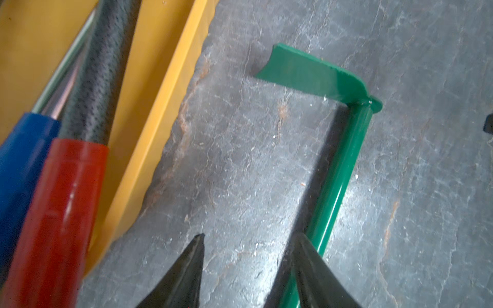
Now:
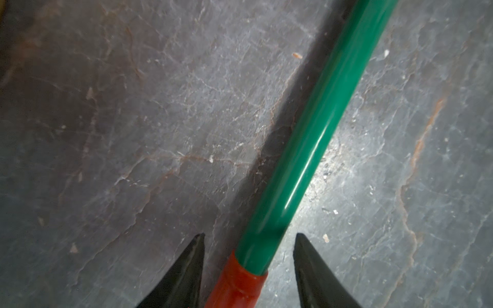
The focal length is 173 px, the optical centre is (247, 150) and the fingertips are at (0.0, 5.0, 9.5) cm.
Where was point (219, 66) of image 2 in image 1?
[258, 195]
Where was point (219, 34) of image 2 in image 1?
[257, 177]
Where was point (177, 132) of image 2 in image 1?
[235, 237]
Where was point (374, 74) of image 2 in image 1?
[350, 190]
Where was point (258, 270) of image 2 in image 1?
out of view
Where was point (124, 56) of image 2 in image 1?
[206, 195]
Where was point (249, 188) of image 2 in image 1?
[279, 270]
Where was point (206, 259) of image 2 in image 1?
out of view
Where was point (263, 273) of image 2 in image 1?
out of view
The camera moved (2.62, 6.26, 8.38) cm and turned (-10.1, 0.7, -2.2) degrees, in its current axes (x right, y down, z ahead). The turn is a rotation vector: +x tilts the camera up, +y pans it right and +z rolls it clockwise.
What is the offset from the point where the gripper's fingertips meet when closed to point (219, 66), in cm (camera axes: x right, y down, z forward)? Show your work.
Same point in image 1: (258, 195)
Lens distortion: small, but non-square pixels can throw off triangulation
Estimated depth ≈ 10.9 cm
Right of the camera ≈ -1.8 cm
Down from the camera ≈ -5.0 cm
Offset = (right, down, depth) - fingertips = (-1.8, -5.0, 10.9) - (0.0, 5.0, 9.5) = (-1.8, -10.0, 1.4) cm
Between the fingers? no
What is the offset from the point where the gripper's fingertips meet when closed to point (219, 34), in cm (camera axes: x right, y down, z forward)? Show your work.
Same point in image 1: (257, 177)
Lens distortion: small, but non-square pixels can throw off triangulation
Estimated depth ≈ 10.8 cm
Right of the camera ≈ -1.8 cm
Down from the camera ≈ -6.8 cm
Offset = (right, down, depth) - fingertips = (-1.8, -6.8, 10.8) - (0.0, 5.0, 9.5) = (-1.8, -11.8, 1.3) cm
Between the fingers? no
